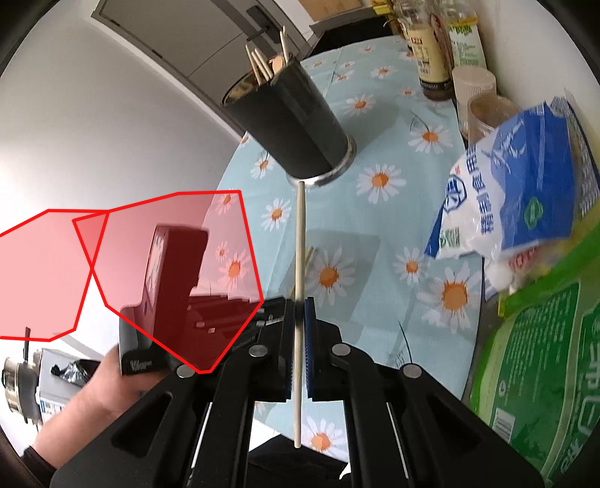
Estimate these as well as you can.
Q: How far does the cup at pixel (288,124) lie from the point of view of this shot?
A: 22.9 centimeters
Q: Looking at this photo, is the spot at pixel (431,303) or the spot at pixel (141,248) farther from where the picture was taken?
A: the spot at pixel (141,248)
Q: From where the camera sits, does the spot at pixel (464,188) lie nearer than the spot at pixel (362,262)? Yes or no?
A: yes
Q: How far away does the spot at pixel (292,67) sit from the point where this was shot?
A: 18.7 centimeters
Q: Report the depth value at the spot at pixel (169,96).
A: 117.9 centimeters
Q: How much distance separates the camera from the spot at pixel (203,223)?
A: 44.5 centimeters
